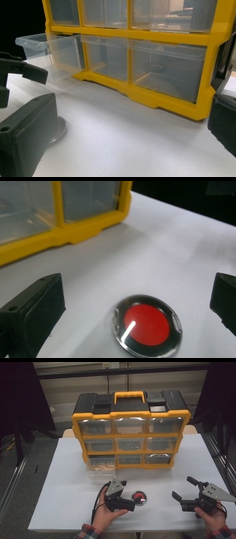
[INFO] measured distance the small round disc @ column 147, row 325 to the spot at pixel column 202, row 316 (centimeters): 6.7
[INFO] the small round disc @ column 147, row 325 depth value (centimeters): 14.1
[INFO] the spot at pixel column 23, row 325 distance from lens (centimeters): 5.8
